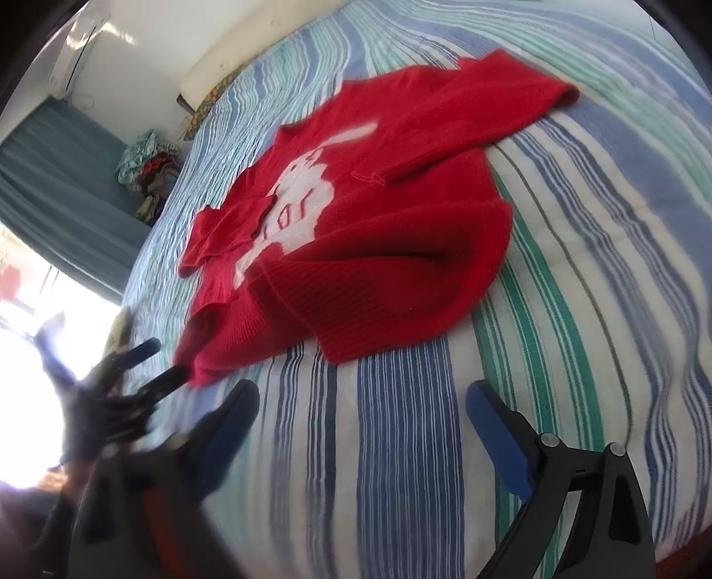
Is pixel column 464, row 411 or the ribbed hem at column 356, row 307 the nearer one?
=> pixel column 464, row 411
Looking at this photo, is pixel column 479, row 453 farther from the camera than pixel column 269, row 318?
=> No
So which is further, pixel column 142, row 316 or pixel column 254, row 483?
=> It's pixel column 142, row 316.
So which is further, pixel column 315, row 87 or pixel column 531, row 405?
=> Pixel column 315, row 87, by depth.
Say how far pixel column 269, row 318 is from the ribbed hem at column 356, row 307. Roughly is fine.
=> About 6 cm.
